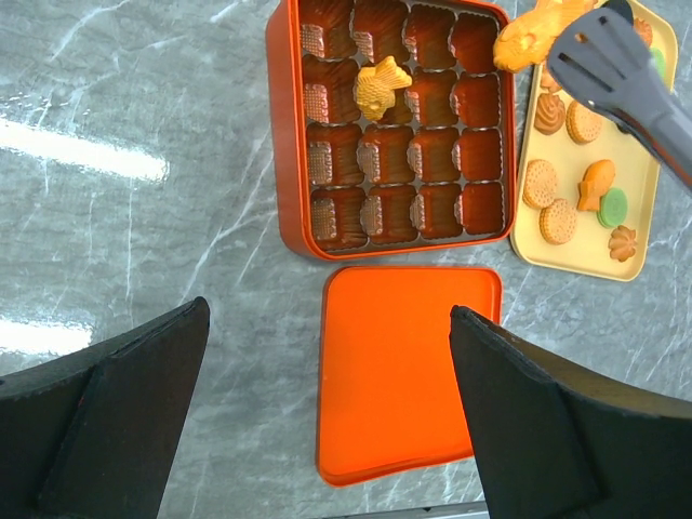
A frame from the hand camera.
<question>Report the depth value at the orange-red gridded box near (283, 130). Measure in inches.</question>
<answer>11.4 inches</answer>
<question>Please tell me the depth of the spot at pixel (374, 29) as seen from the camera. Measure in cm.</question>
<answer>32.3 centimetres</answer>
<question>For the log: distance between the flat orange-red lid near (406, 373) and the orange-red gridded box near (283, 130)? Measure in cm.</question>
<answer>23.2 centimetres</answer>
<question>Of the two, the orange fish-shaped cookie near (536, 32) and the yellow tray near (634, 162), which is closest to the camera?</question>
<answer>the orange fish-shaped cookie</answer>
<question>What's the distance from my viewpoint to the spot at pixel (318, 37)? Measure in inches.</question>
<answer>12.4 inches</answer>
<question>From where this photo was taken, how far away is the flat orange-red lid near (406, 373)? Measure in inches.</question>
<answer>15.0 inches</answer>
